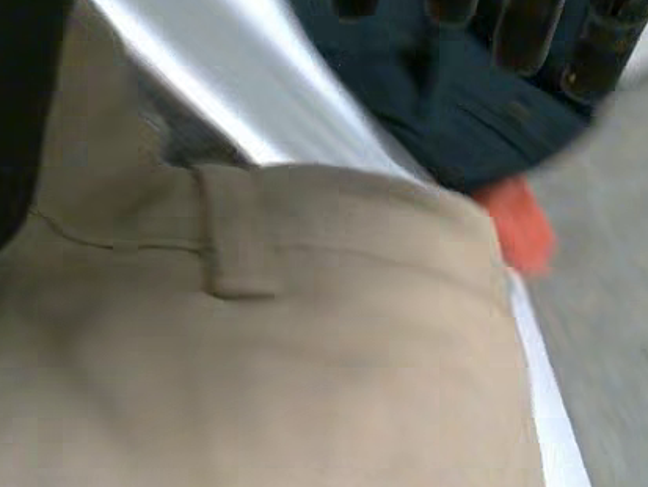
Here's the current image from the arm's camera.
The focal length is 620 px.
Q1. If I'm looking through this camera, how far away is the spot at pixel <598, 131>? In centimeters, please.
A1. Depth: 81.4 cm.

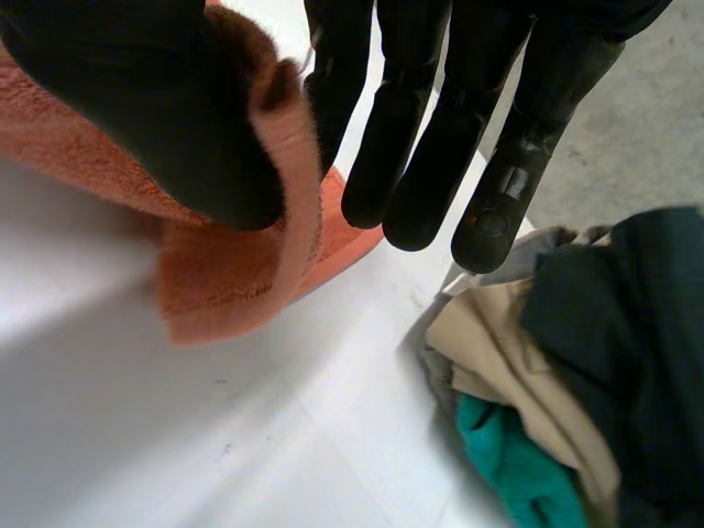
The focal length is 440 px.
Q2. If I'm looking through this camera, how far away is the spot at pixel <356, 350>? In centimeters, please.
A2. Depth: 30.7 cm.

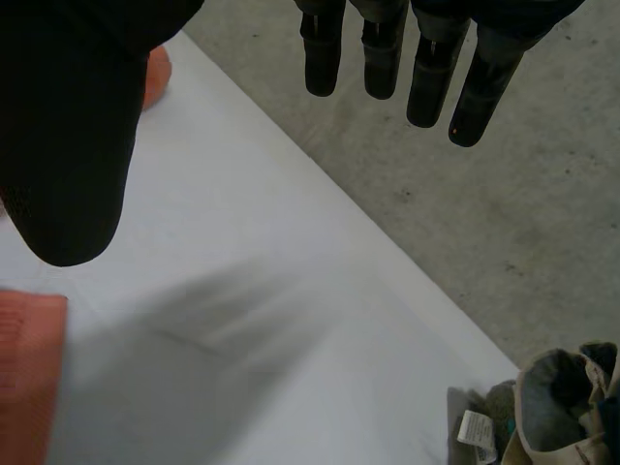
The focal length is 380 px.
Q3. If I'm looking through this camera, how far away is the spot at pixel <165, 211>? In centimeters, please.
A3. Depth: 29.9 cm.

